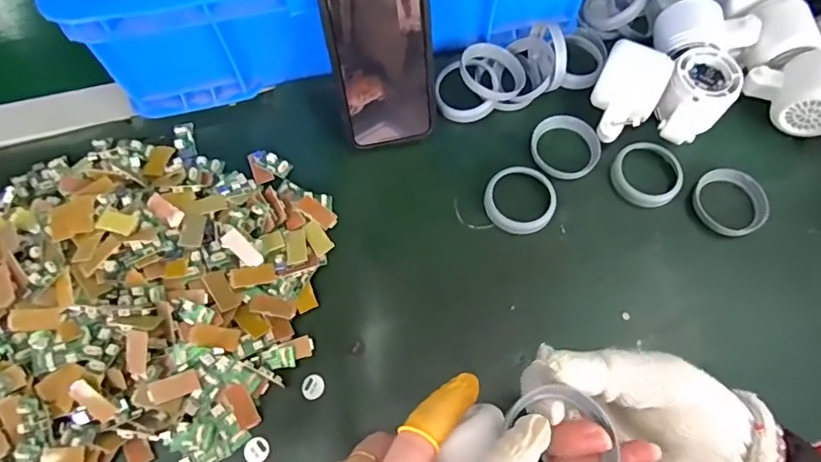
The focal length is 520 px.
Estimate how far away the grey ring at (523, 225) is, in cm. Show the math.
Endpoints: (483, 200), (557, 200)
Real size ≈ 6.1 cm
Apparent size = 557 − 483 = 74 px
Distance = focal length × real size ÷ apparent size = 520 × 6.1 ÷ 74 = 42.9 cm
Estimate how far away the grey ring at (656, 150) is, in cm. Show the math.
Endpoints: (609, 175), (683, 175)
Real size ≈ 6.3 cm
Apparent size = 683 − 609 = 74 px
Distance = focal length × real size ÷ apparent size = 520 × 6.3 ÷ 74 = 44.3 cm
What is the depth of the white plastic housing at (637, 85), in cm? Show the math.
Endpoints: (649, 47), (604, 143)
Real size ≈ 9.0 cm
Apparent size = √((649 − 604)² + (143 − 47)²) = 106 px
Distance = focal length × real size ÷ apparent size = 520 × 9.0 ÷ 106 = 44.2 cm
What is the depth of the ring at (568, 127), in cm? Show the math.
Endpoints: (529, 147), (601, 147)
Real size ≈ 6.1 cm
Apparent size = 601 − 529 = 72 px
Distance = focal length × real size ÷ apparent size = 520 × 6.1 ÷ 72 = 44.1 cm
